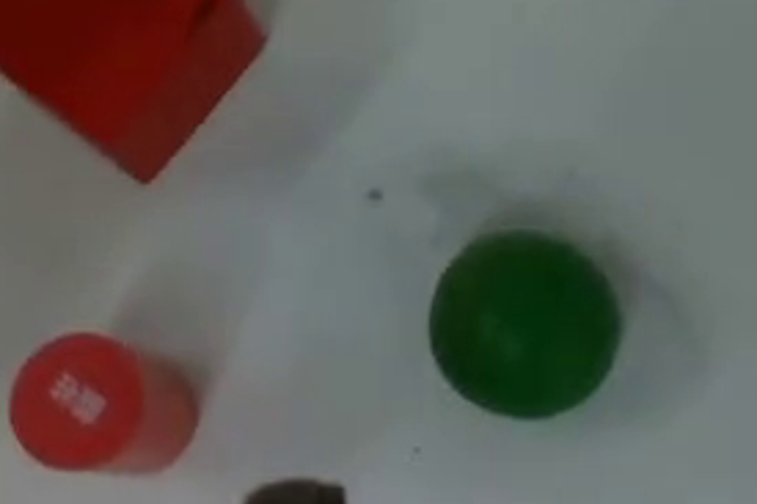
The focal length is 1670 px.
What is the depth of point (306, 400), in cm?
41.0
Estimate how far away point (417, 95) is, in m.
0.429
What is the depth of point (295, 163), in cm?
42.6
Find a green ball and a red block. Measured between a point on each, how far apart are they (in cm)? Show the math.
Green ball: pixel (524, 312), depth ≈ 37.4 cm
Red block: pixel (103, 15), depth ≈ 38.7 cm
Difference across the image ≈ 11.8 cm
Depth difference = 38.7 − 37.4 = 1.3 cm
Total distance = √(difference across the image² + depth difference²) = √(11.8² + 1.3²) = 11.9 cm
